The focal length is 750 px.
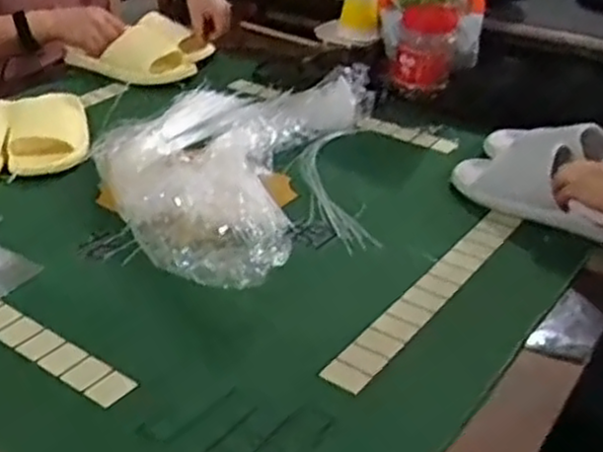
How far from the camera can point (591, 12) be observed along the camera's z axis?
1558 mm

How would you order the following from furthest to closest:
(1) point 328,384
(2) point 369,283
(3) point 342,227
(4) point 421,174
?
(4) point 421,174, (3) point 342,227, (2) point 369,283, (1) point 328,384

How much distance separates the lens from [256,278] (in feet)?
2.454

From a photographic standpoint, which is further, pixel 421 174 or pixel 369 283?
pixel 421 174

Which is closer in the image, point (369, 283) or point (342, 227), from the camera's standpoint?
point (369, 283)

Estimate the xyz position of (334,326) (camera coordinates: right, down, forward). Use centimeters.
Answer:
(3.0, 9.8, 74.3)

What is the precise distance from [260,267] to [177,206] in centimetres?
16.6

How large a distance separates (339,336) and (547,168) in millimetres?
439

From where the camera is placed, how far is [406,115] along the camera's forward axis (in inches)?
55.62

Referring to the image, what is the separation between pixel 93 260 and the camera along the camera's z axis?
833mm

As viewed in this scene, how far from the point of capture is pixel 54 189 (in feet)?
3.113

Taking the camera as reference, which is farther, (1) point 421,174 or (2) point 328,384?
(1) point 421,174

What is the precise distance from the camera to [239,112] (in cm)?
119.1

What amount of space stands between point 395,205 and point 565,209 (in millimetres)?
204

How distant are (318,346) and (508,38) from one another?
2.775ft

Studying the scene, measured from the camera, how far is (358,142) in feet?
3.802

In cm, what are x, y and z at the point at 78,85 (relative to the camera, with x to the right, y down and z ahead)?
(-43.3, -27.2, 142.2)

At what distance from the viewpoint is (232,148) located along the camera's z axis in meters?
1.046

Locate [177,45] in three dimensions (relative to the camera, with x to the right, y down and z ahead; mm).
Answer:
(-234, -334, 1386)

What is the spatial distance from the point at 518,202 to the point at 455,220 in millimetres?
84

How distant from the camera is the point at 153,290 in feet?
2.524

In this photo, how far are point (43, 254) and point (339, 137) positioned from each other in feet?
1.624

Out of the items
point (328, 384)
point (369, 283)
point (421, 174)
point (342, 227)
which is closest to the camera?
point (328, 384)
